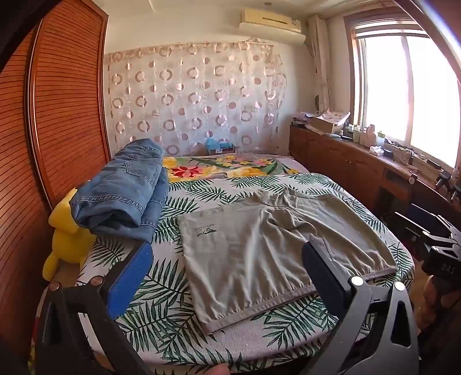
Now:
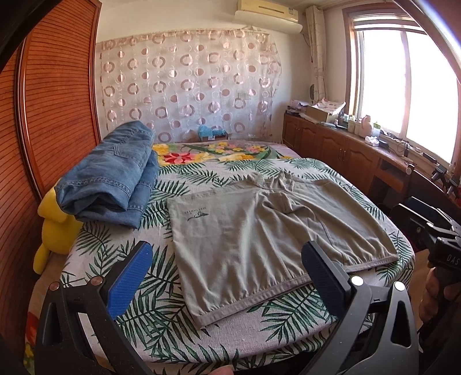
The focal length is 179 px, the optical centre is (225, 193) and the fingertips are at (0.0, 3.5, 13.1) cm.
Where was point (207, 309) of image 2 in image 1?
[214, 317]
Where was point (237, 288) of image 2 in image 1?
[242, 298]
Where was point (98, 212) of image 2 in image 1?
[112, 227]
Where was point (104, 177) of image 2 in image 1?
[118, 195]
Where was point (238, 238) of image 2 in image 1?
[243, 254]
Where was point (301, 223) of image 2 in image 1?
[303, 238]
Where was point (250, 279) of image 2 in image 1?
[254, 290]
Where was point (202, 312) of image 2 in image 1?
[210, 319]
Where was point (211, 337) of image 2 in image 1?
[217, 342]
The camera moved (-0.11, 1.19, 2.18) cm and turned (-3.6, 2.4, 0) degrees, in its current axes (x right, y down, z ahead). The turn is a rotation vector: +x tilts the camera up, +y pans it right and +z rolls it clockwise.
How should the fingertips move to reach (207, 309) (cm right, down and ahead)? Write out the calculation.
In image 1: (214, 317)
Lens distortion: too large to triangulate
Depth: about 15.9 cm
Right of the camera: about -2.0 cm
Down from the camera: about 12.2 cm
From the fingertips = (right, down, depth) - fingertips = (-2.0, 12.2, 15.9) - (0.0, 3.5, 13.1) = (-2.0, 8.7, 2.8) cm
Between the fingers? no
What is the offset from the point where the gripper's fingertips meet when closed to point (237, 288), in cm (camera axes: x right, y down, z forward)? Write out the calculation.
In image 1: (242, 298)
Lens distortion: too large to triangulate
Depth: about 18.5 cm
Right of the camera: about 1.4 cm
Down from the camera: about 10.9 cm
From the fingertips = (right, down, depth) - fingertips = (1.4, 10.9, 18.5) - (0.0, 3.5, 13.1) = (1.4, 7.4, 5.4) cm
Between the fingers? no
